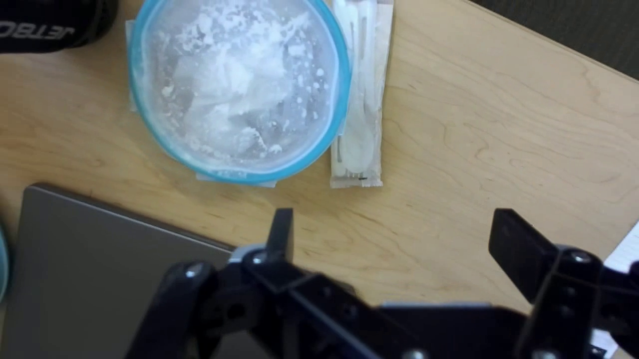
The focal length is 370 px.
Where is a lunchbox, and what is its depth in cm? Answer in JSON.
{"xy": [240, 89], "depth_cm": 27.6}
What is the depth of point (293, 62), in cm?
27.1
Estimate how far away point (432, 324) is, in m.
0.089
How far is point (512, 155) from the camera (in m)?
0.379
